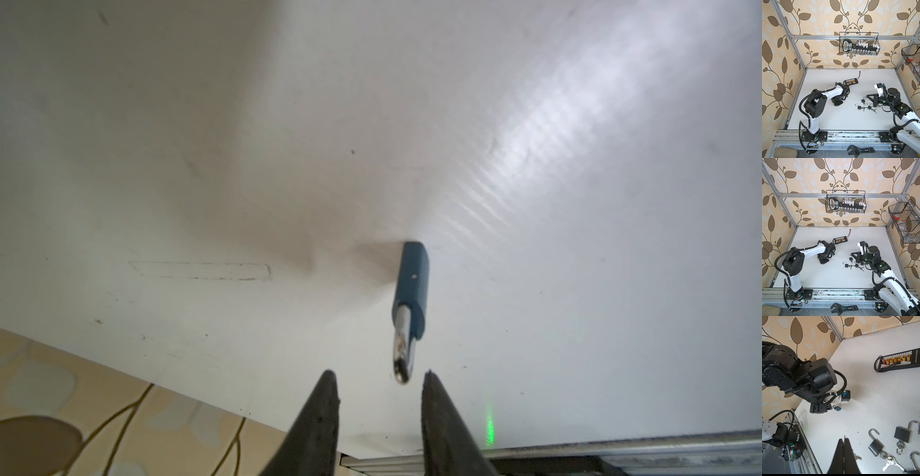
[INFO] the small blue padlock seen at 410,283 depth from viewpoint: 8.6 centimeters.
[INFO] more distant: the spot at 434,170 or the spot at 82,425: The spot at 82,425.
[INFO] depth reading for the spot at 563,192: 7.6 centimeters.
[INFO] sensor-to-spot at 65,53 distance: 7.6 centimeters.
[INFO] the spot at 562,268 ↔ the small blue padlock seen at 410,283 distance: 5.6 centimeters.
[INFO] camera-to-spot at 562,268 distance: 9.4 centimeters.
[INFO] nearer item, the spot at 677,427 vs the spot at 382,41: The spot at 382,41.
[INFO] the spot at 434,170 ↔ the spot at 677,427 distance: 22.0 centimeters.
